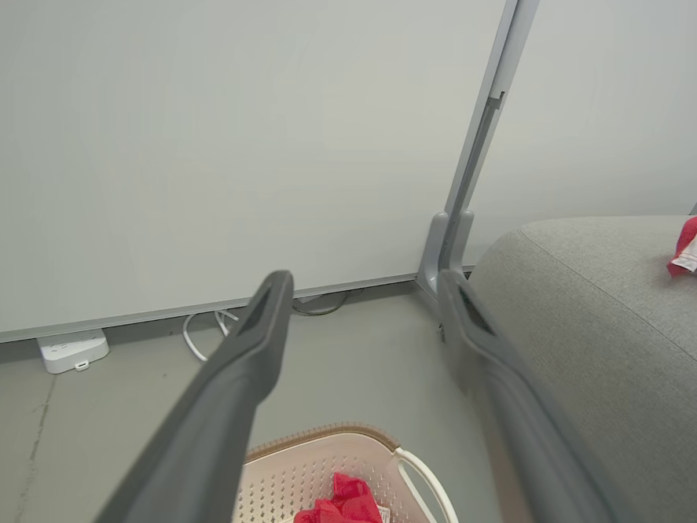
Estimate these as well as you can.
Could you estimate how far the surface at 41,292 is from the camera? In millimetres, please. 595 mm
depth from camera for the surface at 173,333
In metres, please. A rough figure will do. 0.76 m
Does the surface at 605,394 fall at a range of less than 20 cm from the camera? no
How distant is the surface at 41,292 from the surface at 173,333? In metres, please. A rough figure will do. 0.23 m
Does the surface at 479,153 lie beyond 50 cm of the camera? yes
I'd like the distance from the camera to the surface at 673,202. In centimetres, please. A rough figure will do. 121 cm
